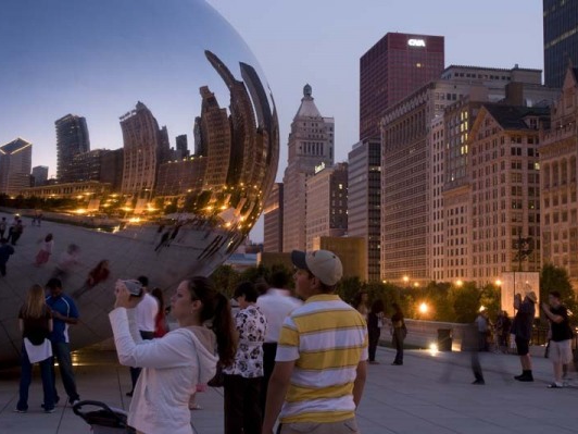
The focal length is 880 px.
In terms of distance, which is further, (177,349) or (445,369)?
(445,369)

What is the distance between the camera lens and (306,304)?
4.85 m

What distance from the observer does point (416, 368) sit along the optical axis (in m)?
18.5

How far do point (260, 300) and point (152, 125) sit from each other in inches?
130

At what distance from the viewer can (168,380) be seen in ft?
15.2

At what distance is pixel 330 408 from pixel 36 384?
889 centimetres

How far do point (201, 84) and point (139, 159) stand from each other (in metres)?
1.40

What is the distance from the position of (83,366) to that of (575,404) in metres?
8.00

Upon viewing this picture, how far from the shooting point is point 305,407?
468cm

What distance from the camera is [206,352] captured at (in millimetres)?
4714

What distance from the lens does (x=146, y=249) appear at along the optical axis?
37.0 feet

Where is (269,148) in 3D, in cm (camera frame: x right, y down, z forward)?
(-28, -101, 1306)

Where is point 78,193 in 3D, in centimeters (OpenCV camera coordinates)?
(-254, -29, 1066)

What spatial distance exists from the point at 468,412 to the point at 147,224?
479 cm

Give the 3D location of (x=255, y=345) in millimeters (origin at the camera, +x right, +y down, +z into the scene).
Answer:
(-301, 1163, 8002)

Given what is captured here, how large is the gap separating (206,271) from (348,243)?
196ft

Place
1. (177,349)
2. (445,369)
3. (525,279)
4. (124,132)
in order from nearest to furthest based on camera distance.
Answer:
(177,349)
(124,132)
(445,369)
(525,279)

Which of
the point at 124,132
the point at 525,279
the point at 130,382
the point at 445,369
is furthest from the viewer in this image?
the point at 525,279

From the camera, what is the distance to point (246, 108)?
40.6 feet

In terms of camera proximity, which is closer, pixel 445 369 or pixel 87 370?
pixel 87 370

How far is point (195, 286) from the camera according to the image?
474 centimetres

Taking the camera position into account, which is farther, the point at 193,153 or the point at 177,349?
the point at 193,153

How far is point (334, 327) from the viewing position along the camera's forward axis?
479 cm
